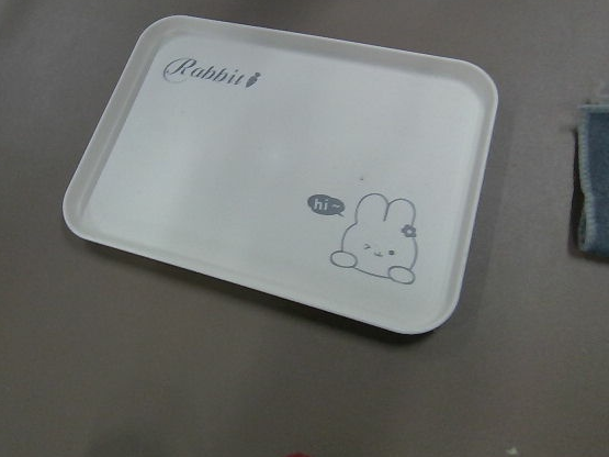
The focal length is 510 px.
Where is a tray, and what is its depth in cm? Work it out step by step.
Position in the image: (305, 169)
Endpoints: (108, 102), (475, 210)
Apparent size = √((475 − 108)² + (210 − 102)²) = 383 px
True size ≈ 30.9 cm
Distance from the camera = focal length × true size / apparent size = 510 × 30.9 / 383 = 41.1 cm
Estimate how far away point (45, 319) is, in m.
0.388
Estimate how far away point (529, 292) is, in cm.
34.0
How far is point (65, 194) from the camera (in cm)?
41.3
